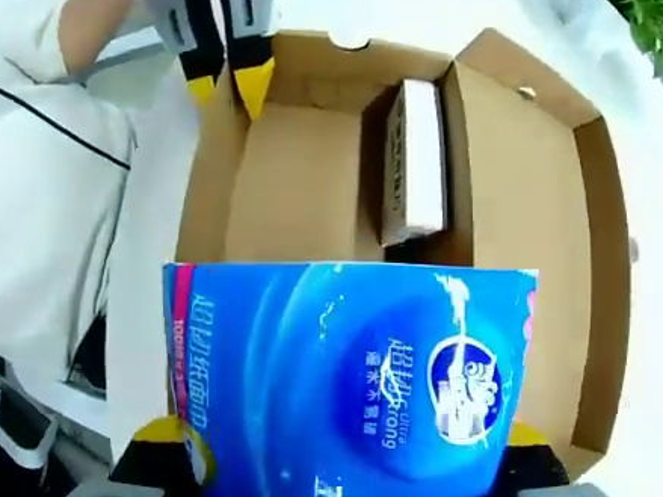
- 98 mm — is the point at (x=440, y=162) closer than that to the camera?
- No
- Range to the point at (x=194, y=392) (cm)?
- 6.0 cm
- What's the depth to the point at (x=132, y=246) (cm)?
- 23.1 cm
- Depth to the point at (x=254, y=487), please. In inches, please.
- 2.1 in
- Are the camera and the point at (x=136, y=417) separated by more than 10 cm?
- Yes
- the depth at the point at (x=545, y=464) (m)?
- 0.057 m
